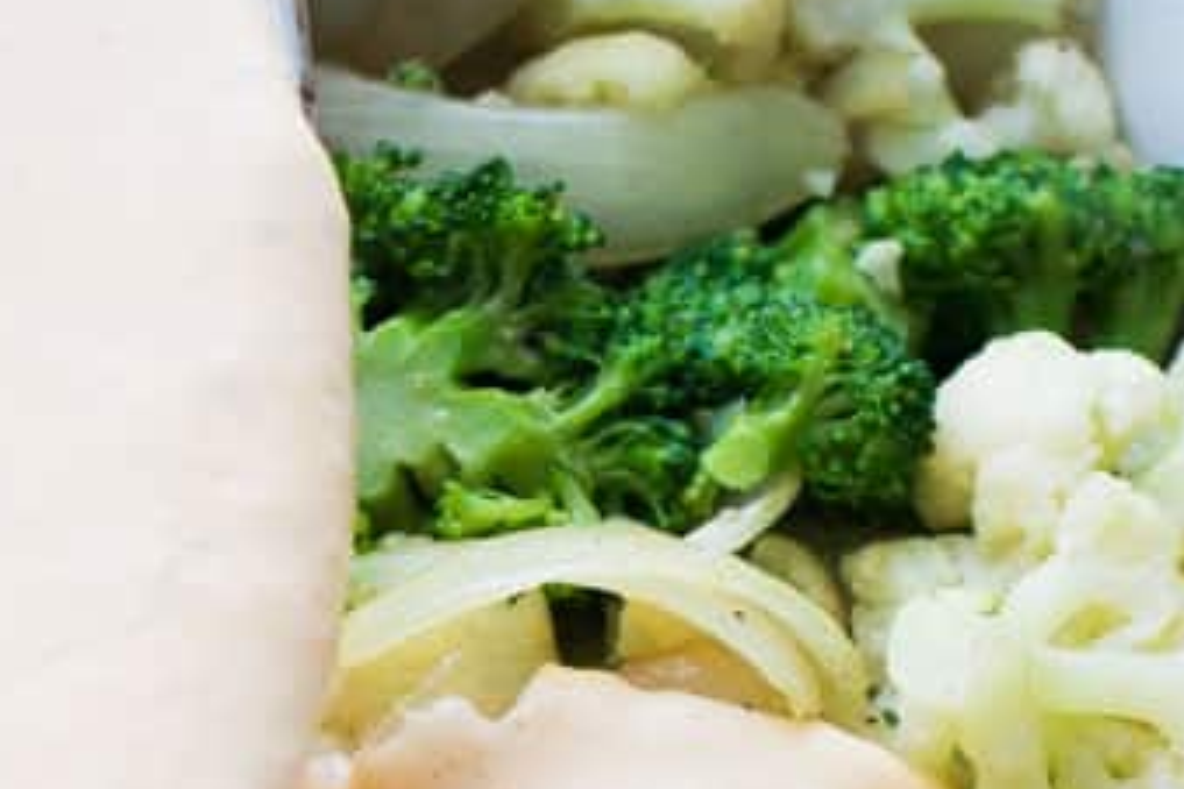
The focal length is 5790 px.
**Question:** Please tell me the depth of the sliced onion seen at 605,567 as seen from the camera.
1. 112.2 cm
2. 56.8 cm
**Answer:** 2.

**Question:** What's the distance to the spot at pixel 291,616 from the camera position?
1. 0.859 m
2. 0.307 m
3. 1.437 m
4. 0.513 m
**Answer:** 4.

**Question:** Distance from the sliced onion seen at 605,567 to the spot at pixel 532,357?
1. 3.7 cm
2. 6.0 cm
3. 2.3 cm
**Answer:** 1.

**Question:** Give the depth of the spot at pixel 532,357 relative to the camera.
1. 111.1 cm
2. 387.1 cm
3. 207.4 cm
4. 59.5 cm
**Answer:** 4.

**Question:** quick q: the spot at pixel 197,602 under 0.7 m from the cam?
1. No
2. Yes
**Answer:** 2.

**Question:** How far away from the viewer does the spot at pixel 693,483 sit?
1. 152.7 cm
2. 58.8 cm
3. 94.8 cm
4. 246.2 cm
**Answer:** 2.

